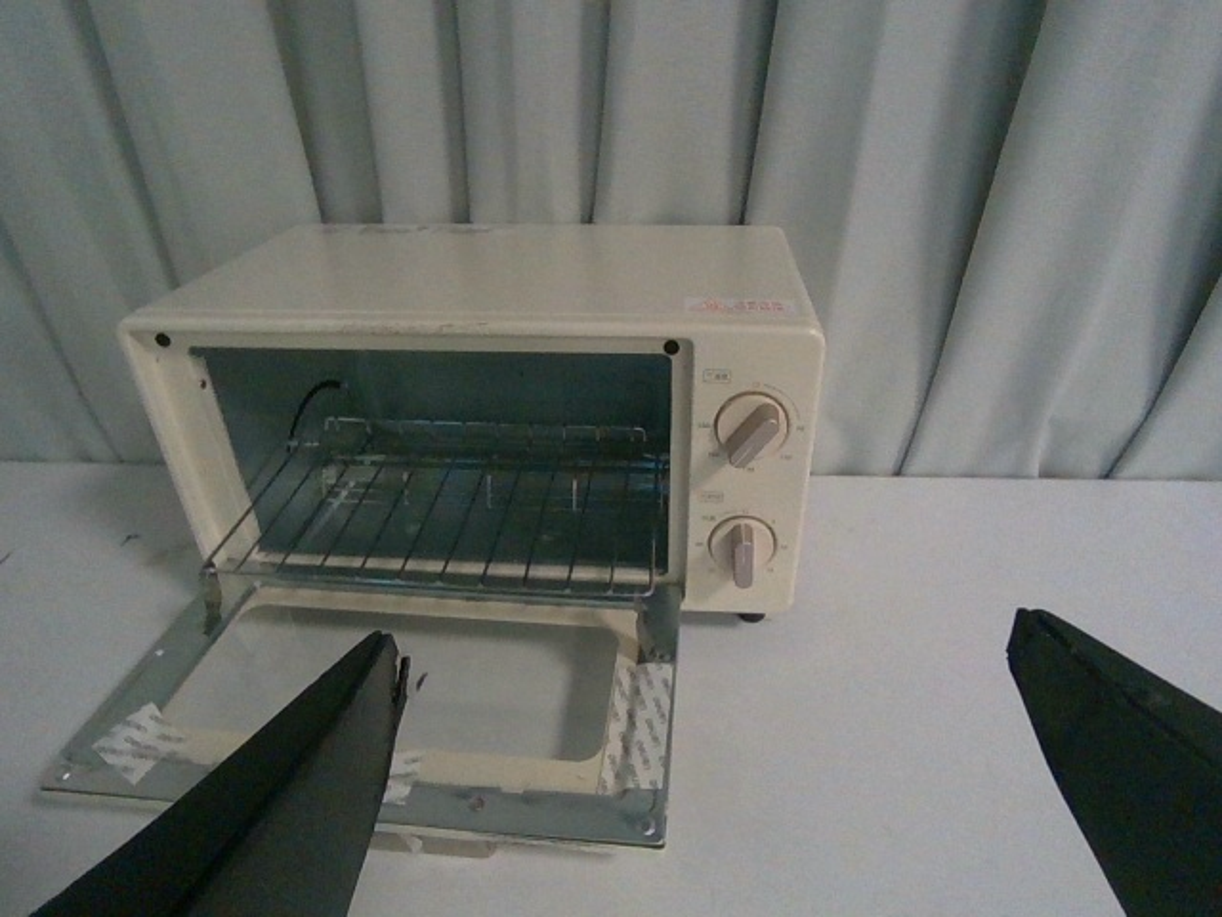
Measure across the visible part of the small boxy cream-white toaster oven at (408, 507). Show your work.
Actual size ≈ 35.3 cm
Edges: (175, 478), (796, 557)
Size in the image = √((796 − 175)² + (557 − 478)²) = 626 px
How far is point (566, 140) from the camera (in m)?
0.50
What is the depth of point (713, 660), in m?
0.45
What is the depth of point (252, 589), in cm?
47.3
